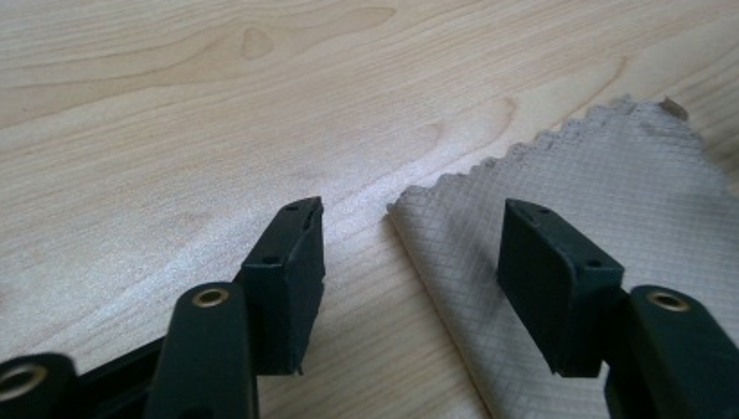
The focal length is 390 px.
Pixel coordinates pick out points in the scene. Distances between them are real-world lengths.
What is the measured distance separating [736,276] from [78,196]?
20.7 centimetres

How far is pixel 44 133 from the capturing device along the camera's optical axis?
0.118 meters

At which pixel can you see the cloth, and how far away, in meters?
(603, 198), 0.129 meters

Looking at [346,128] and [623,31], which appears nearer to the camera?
[346,128]

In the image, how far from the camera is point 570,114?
0.150 metres

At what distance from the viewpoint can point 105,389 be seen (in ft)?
0.202

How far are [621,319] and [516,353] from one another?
1.18 inches

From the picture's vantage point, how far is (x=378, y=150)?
0.131m

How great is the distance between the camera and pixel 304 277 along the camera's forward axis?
7.9 centimetres

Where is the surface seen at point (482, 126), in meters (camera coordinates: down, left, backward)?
(-0.030, -0.041, -0.141)

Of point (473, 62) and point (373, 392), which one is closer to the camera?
point (373, 392)

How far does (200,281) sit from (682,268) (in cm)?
13.9

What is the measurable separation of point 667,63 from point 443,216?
14.9cm

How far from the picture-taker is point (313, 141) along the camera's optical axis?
5.10 inches

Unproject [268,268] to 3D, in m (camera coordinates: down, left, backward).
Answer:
(0.010, 0.017, -0.067)

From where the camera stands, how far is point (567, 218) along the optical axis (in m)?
0.114

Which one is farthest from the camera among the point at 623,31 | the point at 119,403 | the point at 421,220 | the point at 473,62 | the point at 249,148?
the point at 623,31

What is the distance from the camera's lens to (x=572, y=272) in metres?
0.067
